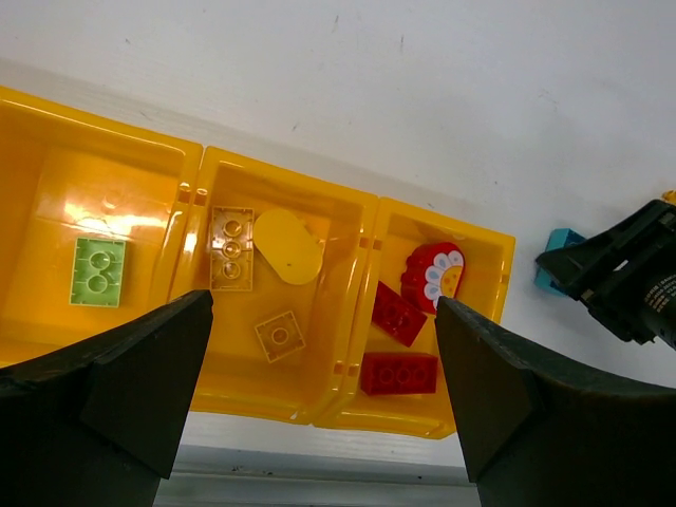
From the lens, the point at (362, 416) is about 0.320m away.
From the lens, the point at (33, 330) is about 0.290m away.
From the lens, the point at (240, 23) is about 0.339m away.
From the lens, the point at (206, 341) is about 0.147m away.
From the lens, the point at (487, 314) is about 0.324m away.
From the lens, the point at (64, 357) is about 0.085m away.
